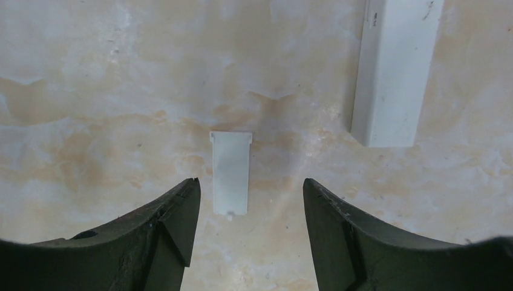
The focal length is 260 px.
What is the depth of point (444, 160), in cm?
17.6
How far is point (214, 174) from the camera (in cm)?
17.7
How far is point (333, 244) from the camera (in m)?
0.092
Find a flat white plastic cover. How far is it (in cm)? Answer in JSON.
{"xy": [230, 173], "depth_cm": 17.7}
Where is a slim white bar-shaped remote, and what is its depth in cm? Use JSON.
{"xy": [396, 66], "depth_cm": 13.0}
